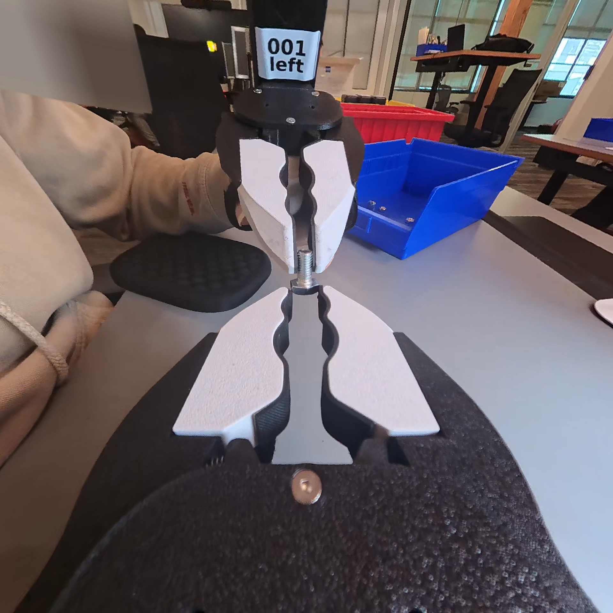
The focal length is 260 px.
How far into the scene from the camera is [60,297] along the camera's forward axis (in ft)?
0.711

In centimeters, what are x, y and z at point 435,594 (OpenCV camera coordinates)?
(1.9, 4.2, 3.8)

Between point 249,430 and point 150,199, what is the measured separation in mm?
371

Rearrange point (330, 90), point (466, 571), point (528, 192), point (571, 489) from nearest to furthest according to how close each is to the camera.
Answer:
point (466, 571) < point (571, 489) < point (330, 90) < point (528, 192)

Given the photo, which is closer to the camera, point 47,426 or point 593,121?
point 47,426

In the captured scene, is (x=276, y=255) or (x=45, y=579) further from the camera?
(x=276, y=255)

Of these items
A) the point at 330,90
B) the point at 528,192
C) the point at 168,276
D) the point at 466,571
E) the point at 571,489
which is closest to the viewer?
the point at 466,571

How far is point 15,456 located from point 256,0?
30.9cm

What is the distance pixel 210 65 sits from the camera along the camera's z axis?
3.580 ft

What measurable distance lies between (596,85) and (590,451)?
5.523 m

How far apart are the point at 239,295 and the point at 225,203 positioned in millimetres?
110

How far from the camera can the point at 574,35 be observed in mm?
3851

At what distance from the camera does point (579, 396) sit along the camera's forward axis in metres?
0.212

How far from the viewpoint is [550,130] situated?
4303 mm

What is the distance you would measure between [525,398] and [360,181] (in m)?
0.432

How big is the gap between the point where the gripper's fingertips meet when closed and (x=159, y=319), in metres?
0.191

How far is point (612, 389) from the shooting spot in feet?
0.718

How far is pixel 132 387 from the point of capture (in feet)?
0.672

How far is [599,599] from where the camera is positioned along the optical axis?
0.420 ft

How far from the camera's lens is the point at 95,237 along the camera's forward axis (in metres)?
1.940

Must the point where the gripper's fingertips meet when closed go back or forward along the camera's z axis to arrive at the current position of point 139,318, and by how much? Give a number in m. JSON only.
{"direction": "forward", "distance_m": 0.118}

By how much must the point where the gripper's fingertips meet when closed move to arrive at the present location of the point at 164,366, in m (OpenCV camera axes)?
(-0.122, 0.060, 0.076)

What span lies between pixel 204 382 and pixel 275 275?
258 millimetres

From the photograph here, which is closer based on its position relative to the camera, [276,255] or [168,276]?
[276,255]

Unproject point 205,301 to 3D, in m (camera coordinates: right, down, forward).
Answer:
(-0.104, -0.005, 0.264)

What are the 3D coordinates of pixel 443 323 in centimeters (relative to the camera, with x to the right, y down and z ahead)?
(14.5, 1.8, 27.2)

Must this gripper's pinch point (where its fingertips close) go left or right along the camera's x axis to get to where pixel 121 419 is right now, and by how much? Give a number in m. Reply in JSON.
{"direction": "left", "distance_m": 0.133}
